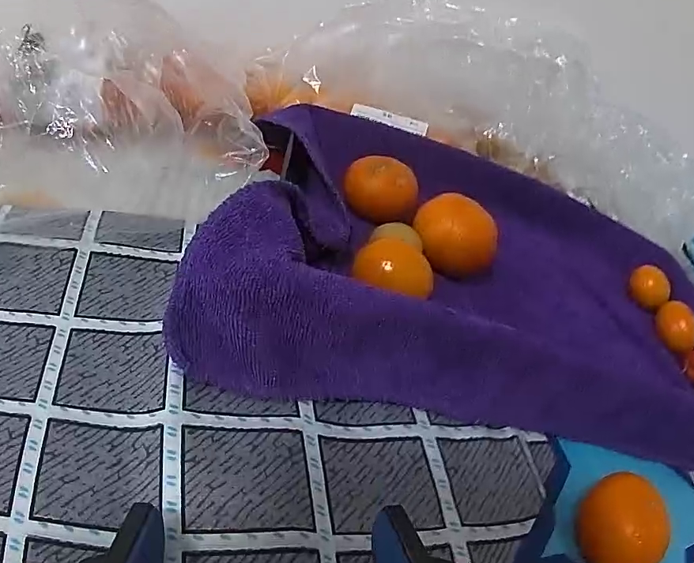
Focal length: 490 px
Tell me the distance between the spot at x=567, y=523 and the spot at x=170, y=561. Use inches.
Answer:
5
From where this photo was taken, how far away is the spot at x=618, y=134, in inches?
Answer:
16
how far away is the spot at x=170, y=561 from the camera in this shot
Use inches.
Answer:
4
What's the as-the-crow-flies distance from the spot at x=488, y=441 to the spot at x=356, y=55, in inches?
Answer:
12
How far is it from the spot at x=364, y=373 over to the spot at x=618, y=134, in inches?
Answer:
16
Out of the spot at x=356, y=55 and the spot at x=567, y=523, which is closer in?
Answer:
spot at x=567, y=523
